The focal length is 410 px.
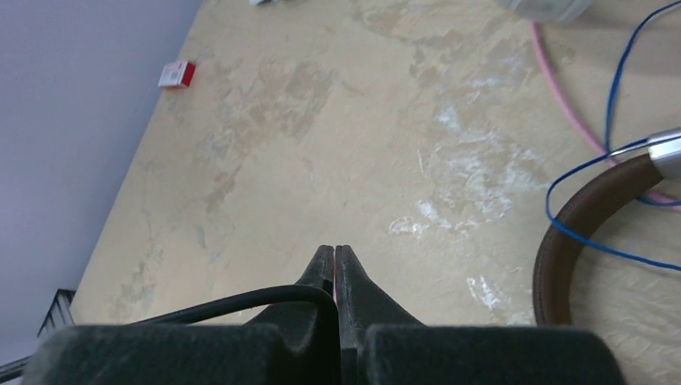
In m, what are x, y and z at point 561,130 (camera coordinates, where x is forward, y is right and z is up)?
(0.256, 0.138, 0.039)

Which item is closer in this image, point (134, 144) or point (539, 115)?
point (539, 115)

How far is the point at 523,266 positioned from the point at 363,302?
0.19 metres

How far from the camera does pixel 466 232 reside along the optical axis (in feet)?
0.90

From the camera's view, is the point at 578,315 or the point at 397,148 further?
the point at 397,148

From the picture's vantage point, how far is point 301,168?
402mm

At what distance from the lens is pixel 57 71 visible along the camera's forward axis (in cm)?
61.7

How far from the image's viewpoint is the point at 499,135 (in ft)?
0.92

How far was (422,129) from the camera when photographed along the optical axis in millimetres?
324

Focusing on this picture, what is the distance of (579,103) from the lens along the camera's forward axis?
253 mm

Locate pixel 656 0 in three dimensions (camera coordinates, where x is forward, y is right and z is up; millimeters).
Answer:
(243, 185, 113)

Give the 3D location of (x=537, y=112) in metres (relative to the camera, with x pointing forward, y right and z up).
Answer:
(0.269, 0.129, 0.052)

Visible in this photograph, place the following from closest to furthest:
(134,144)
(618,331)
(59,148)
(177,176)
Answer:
(618,331) → (177,176) → (59,148) → (134,144)

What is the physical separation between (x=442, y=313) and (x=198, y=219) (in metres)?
0.33

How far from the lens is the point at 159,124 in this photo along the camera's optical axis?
647 mm

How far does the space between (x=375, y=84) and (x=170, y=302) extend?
1.141 ft

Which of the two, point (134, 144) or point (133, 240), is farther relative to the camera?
point (134, 144)

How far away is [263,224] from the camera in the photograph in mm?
413

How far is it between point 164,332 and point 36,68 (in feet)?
2.42

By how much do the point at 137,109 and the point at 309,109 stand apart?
0.43 meters

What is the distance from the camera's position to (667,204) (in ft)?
0.67

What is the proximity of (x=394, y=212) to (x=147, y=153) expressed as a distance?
0.48 meters

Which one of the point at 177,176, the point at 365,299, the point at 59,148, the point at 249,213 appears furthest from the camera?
the point at 59,148
